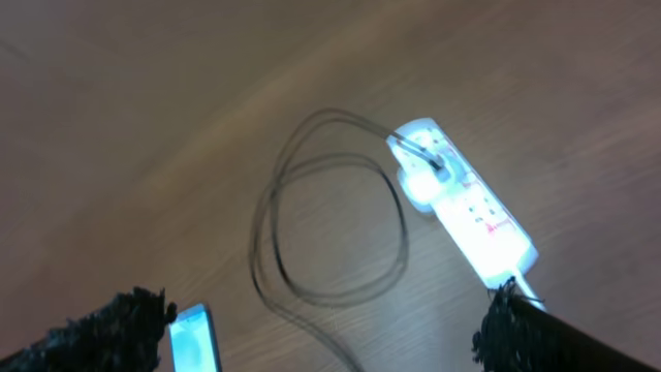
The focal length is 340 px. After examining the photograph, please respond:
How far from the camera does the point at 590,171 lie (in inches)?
14.43

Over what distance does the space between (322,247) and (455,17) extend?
388mm

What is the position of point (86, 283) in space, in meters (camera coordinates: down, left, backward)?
(0.185, 0.451, -0.620)

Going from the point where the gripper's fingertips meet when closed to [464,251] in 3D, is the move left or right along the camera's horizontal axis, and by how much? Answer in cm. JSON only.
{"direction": "right", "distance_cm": 15.2}

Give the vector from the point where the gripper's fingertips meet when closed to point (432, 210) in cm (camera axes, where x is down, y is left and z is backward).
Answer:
(-0.5, -12.3, -29.9)

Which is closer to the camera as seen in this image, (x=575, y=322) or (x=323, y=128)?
(x=575, y=322)

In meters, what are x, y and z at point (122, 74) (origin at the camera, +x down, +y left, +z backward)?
(-0.161, 0.301, -0.487)

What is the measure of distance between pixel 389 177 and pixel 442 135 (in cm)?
8.6

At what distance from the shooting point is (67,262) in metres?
0.658

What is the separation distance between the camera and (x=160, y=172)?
63.3 cm

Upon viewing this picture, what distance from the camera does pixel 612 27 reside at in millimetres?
403

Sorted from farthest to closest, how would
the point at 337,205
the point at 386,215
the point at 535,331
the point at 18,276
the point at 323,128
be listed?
the point at 18,276, the point at 323,128, the point at 337,205, the point at 386,215, the point at 535,331

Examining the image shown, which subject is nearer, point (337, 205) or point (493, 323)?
point (493, 323)

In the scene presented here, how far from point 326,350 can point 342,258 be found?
0.375 ft

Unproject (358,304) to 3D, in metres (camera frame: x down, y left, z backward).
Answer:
(0.150, -0.039, -0.419)

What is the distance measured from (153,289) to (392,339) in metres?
0.400

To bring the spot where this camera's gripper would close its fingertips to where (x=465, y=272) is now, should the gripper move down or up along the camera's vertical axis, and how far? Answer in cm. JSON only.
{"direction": "down", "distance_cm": 6.6}

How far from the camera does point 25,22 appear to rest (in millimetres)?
392

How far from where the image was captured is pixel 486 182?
0.404 m

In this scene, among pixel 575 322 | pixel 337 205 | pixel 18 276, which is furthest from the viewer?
pixel 18 276

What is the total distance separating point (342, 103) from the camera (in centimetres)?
52.2

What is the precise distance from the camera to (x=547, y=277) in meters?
0.352

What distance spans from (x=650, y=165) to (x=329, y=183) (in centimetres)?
36.2

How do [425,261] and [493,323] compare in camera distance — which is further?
[425,261]

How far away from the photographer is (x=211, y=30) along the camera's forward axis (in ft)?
1.596

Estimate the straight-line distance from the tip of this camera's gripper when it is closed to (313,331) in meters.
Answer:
0.370

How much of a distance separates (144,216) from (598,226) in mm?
677
